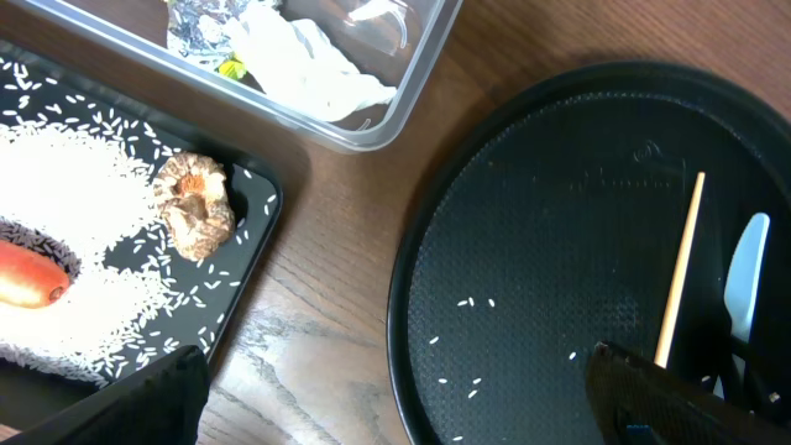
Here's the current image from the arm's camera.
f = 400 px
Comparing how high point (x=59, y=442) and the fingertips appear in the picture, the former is lower.
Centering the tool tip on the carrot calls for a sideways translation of 21 centimeters left.
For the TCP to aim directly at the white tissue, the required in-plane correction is 5 centimeters left and 4 centimeters up.
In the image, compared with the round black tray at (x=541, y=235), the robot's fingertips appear lower.
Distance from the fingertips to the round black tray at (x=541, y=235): 22 centimeters.
